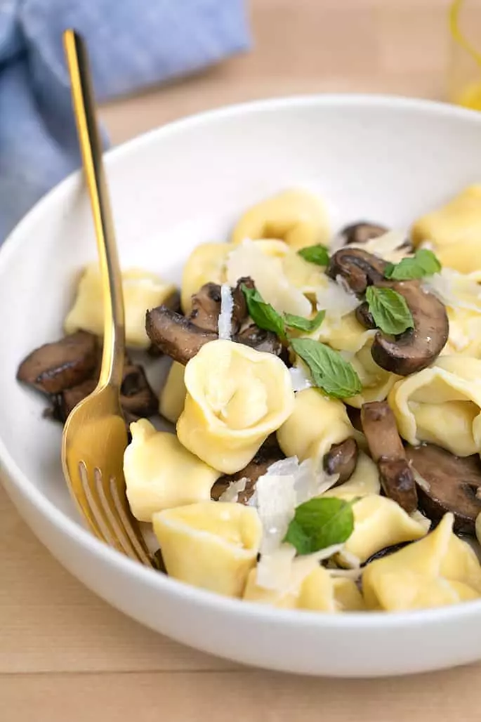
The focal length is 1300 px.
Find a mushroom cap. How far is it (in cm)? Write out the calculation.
Position in the image: (416, 337)
Edges: (397, 374), (429, 291)
Apparent span = sqrt((429 - 397)^2 + (374 - 291)^2) = 89 px
Actual span: about 2.8 cm
Distance = focal length * actual span / apparent span = 1300 * 2.8 / 89 = 40.9 cm
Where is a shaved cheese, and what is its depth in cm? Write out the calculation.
Position in the image: (279, 515)
Edges: (275, 588), (295, 456)
Apparent span = sqrt((295 - 275)^2 + (588 - 456)^2) = 134 px
Actual span: about 3.9 cm
Distance = focal length * actual span / apparent span = 1300 * 3.9 / 134 = 37.8 cm
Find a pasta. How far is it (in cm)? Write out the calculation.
Position in the image: (233, 404)
Edges: (207, 463), (253, 350)
Apparent span = sqrt((253 - 207)^2 + (463 - 350)^2) = 122 px
Actual span: about 3.7 cm
Distance = focal length * actual span / apparent span = 1300 * 3.7 / 122 = 39.4 cm
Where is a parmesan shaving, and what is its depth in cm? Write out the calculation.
Position in the image: (267, 279)
Edges: (232, 251), (309, 315)
Apparent span = sqrt((309 - 232)^2 + (315 - 251)^2) = 100 px
Actual span: about 3.4 cm
Distance = focal length * actual span / apparent span = 1300 * 3.4 / 100 = 44.2 cm
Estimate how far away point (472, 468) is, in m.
0.402
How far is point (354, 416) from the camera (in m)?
0.424
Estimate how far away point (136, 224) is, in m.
0.498
